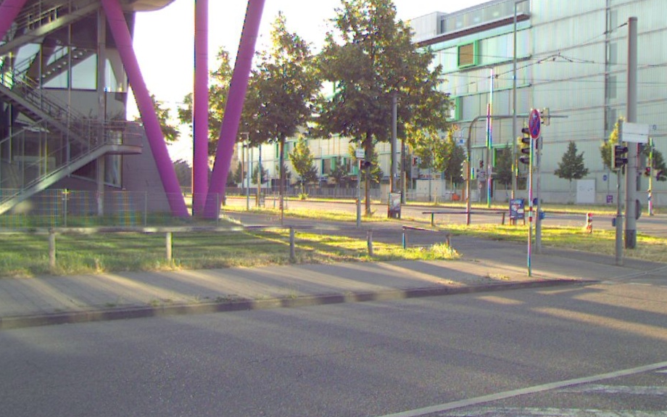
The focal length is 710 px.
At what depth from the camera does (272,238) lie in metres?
20.4

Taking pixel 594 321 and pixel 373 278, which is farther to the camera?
pixel 373 278

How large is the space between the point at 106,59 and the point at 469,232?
21053mm

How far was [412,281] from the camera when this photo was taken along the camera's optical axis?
40.0 ft

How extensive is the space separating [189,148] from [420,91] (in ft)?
43.7

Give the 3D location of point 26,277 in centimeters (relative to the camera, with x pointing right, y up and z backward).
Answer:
(-484, -104, -1122)

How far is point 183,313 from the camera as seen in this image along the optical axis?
920 centimetres

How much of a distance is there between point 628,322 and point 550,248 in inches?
436

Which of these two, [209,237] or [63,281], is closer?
[63,281]

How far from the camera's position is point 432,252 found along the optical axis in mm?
17179

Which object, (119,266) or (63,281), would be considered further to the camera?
(119,266)

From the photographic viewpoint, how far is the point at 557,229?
25.2 m

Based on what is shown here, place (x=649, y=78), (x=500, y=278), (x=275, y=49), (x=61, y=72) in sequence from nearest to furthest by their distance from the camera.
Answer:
(x=500, y=278) < (x=61, y=72) < (x=275, y=49) < (x=649, y=78)

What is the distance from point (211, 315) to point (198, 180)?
79.5ft

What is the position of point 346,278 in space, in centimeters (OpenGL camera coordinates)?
(22, -115, -1232)

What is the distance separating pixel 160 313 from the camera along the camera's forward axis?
359 inches

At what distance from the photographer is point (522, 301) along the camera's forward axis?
10.7m

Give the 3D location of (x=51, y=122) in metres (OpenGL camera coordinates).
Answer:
(-13.11, 3.86, -32.89)

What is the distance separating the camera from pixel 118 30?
30.6 metres

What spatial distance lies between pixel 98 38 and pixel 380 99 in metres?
14.5

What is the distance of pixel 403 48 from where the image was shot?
38537mm

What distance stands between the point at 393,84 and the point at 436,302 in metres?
29.5

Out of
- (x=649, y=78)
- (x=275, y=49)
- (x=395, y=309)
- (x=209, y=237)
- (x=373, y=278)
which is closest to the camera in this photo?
(x=395, y=309)
